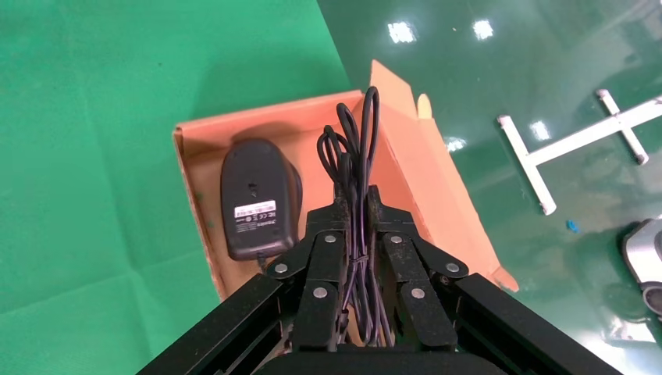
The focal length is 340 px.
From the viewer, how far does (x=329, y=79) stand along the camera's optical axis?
41.7cm

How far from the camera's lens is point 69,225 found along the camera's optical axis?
0.262 m

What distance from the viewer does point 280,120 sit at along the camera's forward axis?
0.319 m

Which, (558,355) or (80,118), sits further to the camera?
(80,118)

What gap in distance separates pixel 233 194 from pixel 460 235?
0.260 m

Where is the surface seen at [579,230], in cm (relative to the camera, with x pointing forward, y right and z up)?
(126.9, 92.7, -14.6)

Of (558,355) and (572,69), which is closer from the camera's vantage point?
(558,355)

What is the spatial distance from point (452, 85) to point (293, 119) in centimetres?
111.1

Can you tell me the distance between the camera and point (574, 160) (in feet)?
4.563

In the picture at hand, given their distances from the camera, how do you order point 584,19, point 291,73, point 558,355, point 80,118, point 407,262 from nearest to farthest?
point 558,355 < point 407,262 < point 80,118 < point 291,73 < point 584,19

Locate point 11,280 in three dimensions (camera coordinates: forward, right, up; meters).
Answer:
(0.238, -0.227, -0.063)

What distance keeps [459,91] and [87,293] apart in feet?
4.251

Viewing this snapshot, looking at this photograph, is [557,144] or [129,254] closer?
[129,254]

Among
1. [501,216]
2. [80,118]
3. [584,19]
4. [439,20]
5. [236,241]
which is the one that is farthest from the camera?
[584,19]

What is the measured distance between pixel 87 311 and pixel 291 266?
0.234m

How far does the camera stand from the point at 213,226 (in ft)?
0.984

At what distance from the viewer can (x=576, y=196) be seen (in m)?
1.324

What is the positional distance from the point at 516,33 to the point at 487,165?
76.1 centimetres

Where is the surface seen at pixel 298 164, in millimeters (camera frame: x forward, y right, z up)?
(351, -36, 28)

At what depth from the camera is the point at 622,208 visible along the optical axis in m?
1.411

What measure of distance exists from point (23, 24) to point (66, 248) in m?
0.204

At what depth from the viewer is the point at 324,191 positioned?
1.160 ft

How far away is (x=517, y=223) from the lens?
1.158 metres
